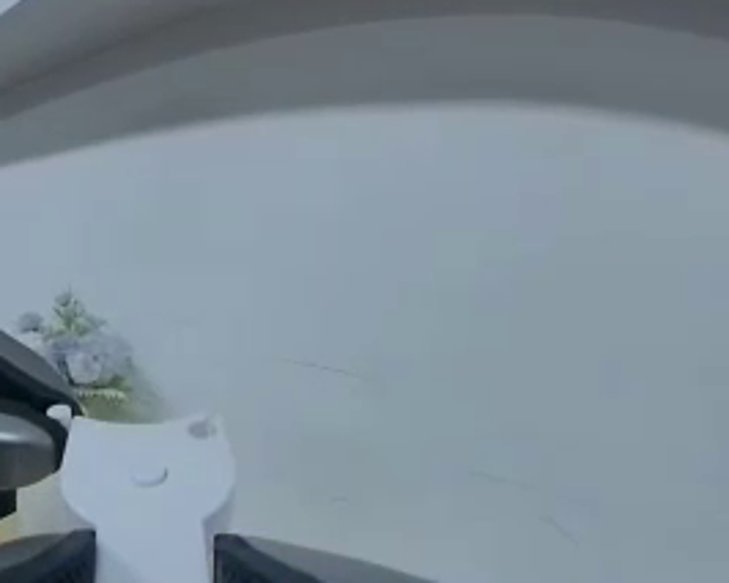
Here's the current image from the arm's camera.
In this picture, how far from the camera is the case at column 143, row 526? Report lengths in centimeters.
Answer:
8.8 cm
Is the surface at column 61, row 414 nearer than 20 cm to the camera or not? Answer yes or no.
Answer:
yes
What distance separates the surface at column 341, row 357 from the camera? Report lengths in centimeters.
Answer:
45.9 cm
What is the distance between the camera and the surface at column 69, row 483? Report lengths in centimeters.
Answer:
8.6 cm
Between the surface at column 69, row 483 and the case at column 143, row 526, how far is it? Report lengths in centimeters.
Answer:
2.6 cm
